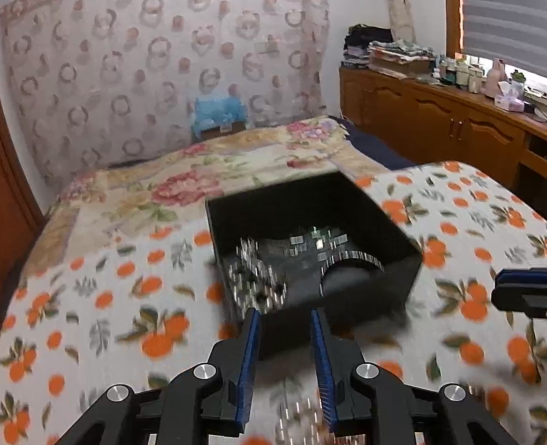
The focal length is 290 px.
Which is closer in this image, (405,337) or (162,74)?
(405,337)

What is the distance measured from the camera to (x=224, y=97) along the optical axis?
1.886 metres

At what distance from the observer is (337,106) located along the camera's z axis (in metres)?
2.172

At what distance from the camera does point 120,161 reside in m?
1.825

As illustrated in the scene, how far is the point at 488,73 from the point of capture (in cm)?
107.1

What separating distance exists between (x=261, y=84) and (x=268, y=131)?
77.5 centimetres

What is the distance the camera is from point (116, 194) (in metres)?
1.067

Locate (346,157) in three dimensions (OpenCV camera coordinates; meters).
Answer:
(0.286, -0.258, 1.101)

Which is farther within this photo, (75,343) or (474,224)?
(474,224)

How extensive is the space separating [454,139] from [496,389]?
1.463 meters

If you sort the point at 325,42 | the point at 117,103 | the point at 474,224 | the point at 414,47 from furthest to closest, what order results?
the point at 325,42, the point at 117,103, the point at 414,47, the point at 474,224

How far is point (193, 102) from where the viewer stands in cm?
183.2

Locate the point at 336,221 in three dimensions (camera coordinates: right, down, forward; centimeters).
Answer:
(6.1, -0.1, 27.9)

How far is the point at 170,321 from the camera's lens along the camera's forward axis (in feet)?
0.695

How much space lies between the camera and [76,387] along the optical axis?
16.0 centimetres

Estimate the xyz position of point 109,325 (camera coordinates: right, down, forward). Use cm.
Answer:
(-14.4, 8.6, 21.0)

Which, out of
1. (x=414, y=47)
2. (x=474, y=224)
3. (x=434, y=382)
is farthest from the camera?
(x=414, y=47)

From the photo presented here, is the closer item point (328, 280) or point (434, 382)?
point (434, 382)

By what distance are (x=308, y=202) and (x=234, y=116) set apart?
178.3cm

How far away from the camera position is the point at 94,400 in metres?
0.154

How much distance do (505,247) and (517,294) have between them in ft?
0.564

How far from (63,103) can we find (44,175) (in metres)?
0.553

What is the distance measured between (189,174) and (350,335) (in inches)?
41.14
